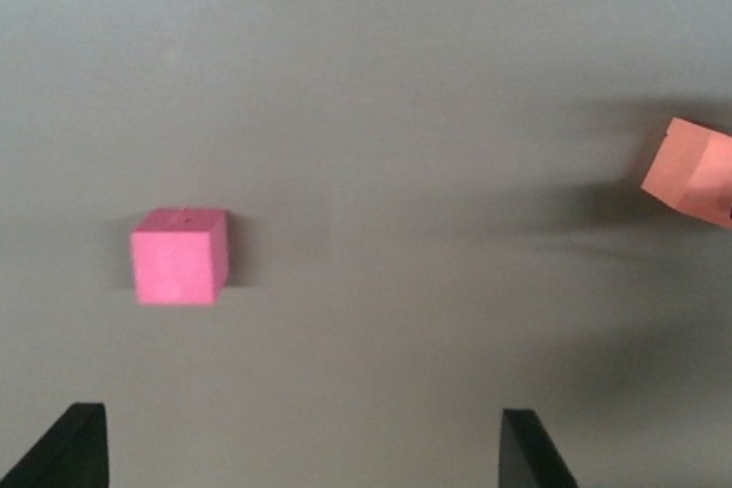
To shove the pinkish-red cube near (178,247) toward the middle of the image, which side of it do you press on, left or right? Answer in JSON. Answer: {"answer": "left"}
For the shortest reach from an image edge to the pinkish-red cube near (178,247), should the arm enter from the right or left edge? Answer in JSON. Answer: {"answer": "left"}
